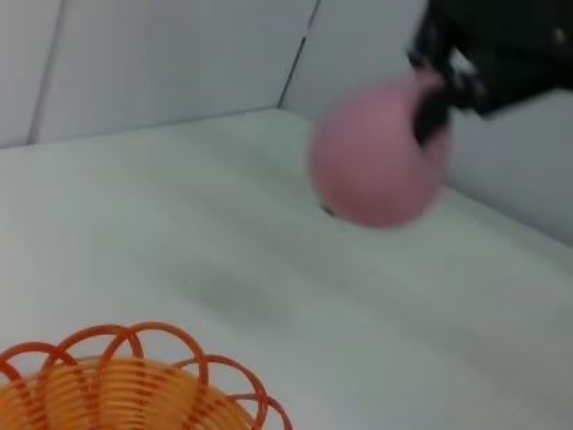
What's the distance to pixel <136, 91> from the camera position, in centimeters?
approximately 66.9 centimeters
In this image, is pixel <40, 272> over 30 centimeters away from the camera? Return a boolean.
true
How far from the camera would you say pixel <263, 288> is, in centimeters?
approximately 51.8 centimeters
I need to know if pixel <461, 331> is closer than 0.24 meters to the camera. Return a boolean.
false
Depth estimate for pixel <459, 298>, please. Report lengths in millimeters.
approximately 613 millimeters
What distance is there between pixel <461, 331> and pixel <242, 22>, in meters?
approximately 0.357 meters
